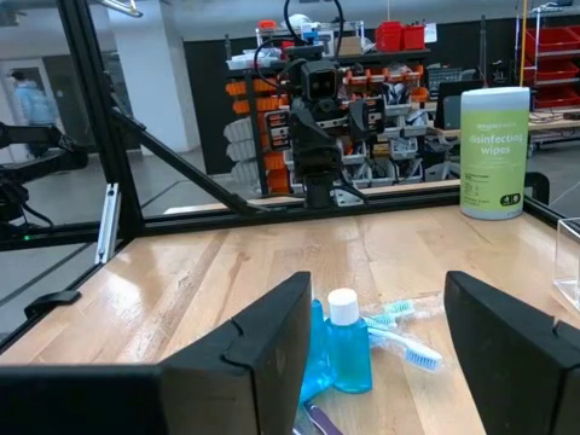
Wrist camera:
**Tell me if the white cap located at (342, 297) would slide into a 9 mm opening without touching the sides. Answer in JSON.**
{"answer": false}

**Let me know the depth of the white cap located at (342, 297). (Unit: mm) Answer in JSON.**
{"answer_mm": 301}

